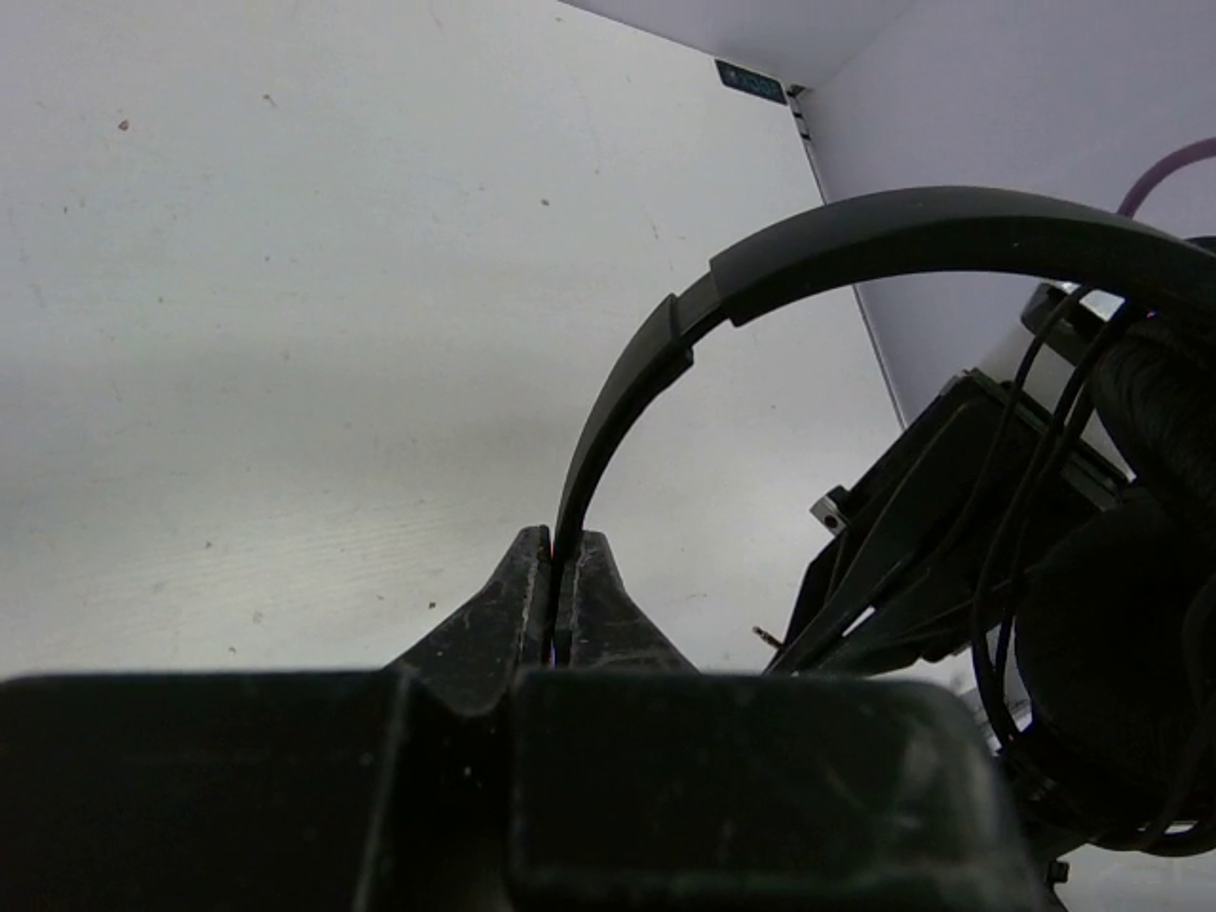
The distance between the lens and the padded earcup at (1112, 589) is 16.6 cm.
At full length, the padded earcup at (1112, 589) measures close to 5.8 cm.
